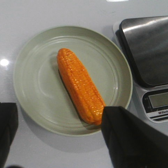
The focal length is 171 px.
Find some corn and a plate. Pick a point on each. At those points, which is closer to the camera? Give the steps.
Corn: at (79, 84), depth ≈ 25.9 cm
Plate: at (36, 80), depth ≈ 29.3 cm
Compare the depths: 25.9 < 29.3
Closer to the camera: corn
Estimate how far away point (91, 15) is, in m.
0.378
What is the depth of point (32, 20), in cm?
35.3
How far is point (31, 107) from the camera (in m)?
0.264
